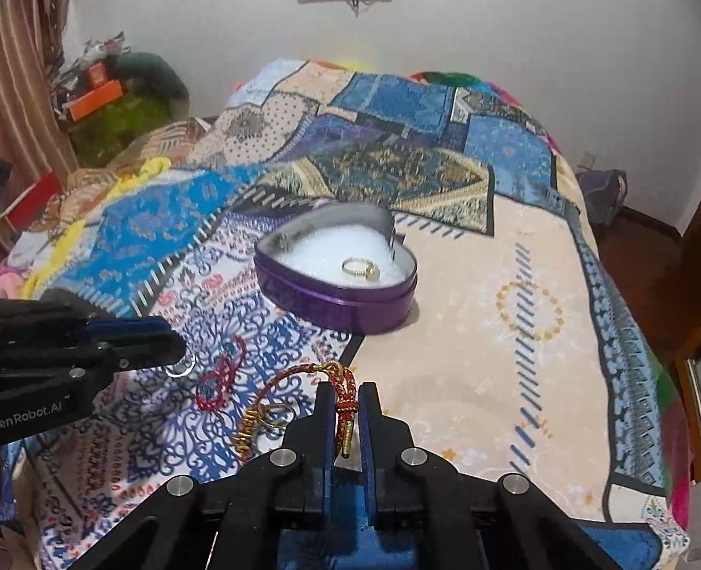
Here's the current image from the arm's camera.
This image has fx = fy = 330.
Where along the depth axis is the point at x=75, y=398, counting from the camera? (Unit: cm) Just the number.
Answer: 8.6
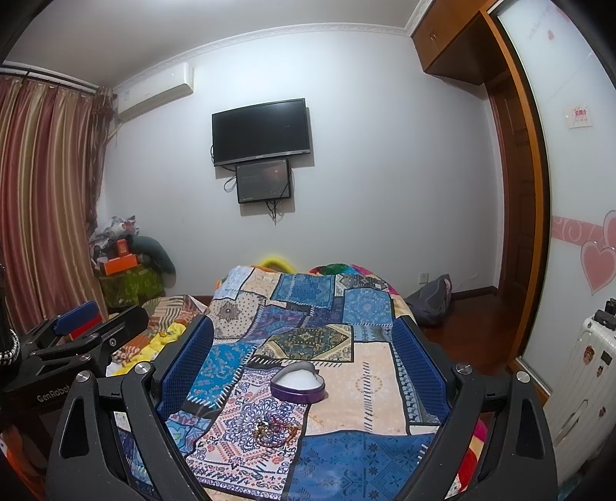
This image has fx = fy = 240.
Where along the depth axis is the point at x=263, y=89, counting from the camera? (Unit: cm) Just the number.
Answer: 152.8
